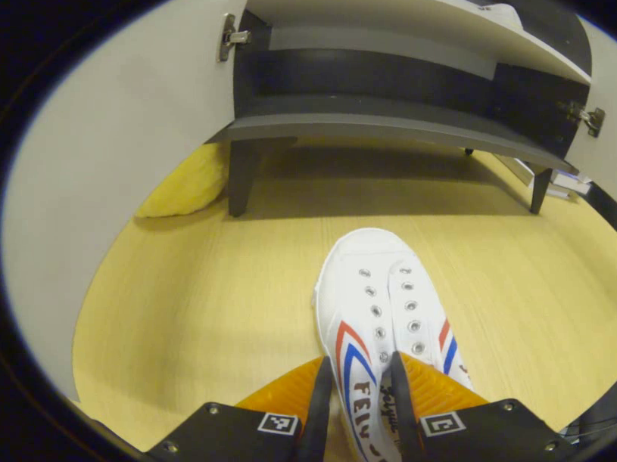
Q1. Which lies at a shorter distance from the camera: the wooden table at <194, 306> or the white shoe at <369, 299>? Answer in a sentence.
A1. Of the wooden table at <194, 306> and the white shoe at <369, 299>, the lower depth value goes to the white shoe.

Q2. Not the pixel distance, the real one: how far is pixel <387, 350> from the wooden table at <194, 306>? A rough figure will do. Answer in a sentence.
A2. A string stretched from pixel <387, 350> to the wooden table at <194, 306> would measure 0.16 m.

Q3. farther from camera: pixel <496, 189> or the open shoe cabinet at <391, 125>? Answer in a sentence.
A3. Seen from the camera, of pixel <496, 189> and the open shoe cabinet at <391, 125> the further one is pixel <496, 189>.

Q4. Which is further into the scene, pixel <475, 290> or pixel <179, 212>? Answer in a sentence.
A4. In this photo, of pixel <475, 290> and pixel <179, 212>, the more distant one is pixel <179, 212>.

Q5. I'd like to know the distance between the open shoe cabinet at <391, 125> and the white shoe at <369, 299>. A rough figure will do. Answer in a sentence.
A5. Measured in 3D, the distance from the open shoe cabinet at <391, 125> to the white shoe at <369, 299> is 0.17 m.

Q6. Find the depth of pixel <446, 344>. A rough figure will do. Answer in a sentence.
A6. From where the picture was taken, pixel <446, 344> is about 0.12 m away.

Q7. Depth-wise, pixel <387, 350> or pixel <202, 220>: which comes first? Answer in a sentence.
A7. Looking at pixel <387, 350> and pixel <202, 220>, what sits nearer the lens is pixel <387, 350>.

